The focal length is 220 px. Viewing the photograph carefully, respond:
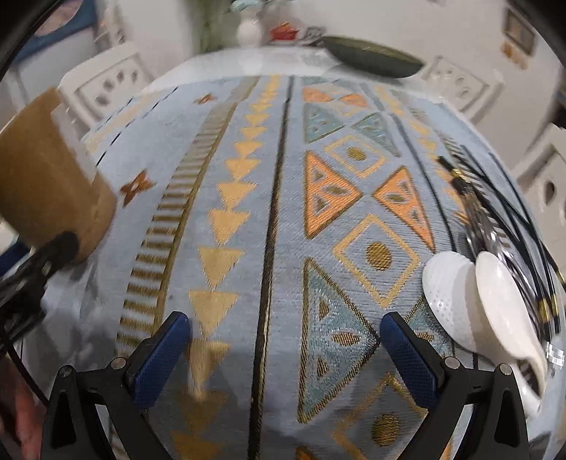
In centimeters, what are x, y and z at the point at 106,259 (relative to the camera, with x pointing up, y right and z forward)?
(-1.9, -13.1, 12.8)

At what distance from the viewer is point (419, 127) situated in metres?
0.237

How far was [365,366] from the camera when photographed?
92 millimetres

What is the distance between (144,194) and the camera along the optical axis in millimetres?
163

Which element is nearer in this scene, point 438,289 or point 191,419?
point 191,419

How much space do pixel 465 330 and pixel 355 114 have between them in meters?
0.243

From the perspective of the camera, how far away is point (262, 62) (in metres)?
0.438

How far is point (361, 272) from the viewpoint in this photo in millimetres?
122

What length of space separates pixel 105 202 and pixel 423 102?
504 mm

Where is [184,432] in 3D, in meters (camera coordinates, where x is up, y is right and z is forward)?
(-0.101, -0.051, 0.070)

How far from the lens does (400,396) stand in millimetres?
80

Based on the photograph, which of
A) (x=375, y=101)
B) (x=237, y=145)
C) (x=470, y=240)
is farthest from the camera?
(x=375, y=101)

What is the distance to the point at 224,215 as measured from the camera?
147mm

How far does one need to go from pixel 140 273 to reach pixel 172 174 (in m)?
0.092

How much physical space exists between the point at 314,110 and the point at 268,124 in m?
0.063

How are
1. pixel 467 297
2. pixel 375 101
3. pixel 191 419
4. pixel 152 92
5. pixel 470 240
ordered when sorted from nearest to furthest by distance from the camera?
pixel 191 419, pixel 467 297, pixel 470 240, pixel 375 101, pixel 152 92

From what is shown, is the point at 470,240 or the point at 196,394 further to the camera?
the point at 470,240

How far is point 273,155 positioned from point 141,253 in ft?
0.419

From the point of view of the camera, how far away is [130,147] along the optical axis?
0.213 metres

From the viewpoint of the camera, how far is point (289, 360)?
96 mm

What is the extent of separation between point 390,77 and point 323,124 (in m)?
0.373

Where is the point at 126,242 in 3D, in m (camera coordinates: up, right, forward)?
(-0.007, -0.114, 0.136)

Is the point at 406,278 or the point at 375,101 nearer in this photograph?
the point at 406,278
